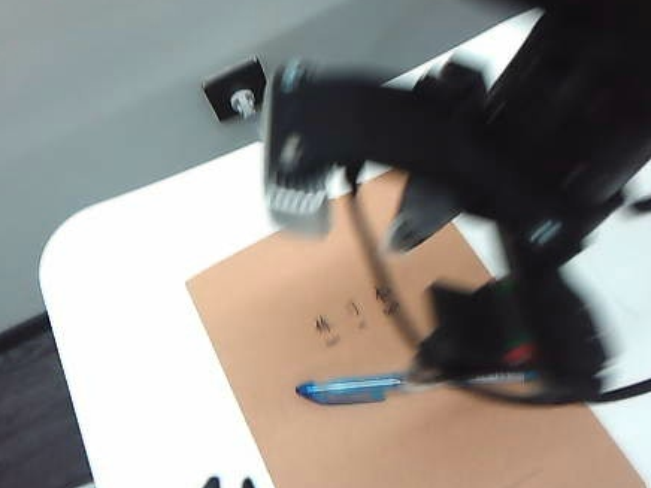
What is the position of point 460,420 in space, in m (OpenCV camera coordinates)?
(0.078, 0.102, 0.398)

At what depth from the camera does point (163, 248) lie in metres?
0.493

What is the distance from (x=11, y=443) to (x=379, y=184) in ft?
3.307

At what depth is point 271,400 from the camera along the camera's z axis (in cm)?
42.5

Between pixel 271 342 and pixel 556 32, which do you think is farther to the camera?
pixel 271 342

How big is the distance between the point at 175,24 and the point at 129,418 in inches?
21.06

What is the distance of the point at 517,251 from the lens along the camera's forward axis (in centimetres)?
23.6

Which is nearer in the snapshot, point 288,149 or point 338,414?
point 288,149

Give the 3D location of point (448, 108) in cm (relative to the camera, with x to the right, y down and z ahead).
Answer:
(4.5, -5.0, 24.9)

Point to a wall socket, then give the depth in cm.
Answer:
[235, 97], 94.6 cm

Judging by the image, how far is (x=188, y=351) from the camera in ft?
1.484

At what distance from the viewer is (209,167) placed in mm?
517

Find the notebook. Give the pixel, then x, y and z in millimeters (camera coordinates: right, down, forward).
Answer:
[460, 470], at (75, 127, 386)

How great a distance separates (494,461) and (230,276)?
206 mm

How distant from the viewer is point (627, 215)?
17.22 inches

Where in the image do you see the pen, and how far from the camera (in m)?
(363, 388), 0.412 m

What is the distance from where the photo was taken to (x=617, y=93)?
19.9 centimetres

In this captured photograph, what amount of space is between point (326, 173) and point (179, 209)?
297 mm

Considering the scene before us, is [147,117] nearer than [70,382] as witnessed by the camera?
No

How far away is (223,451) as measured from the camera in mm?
418
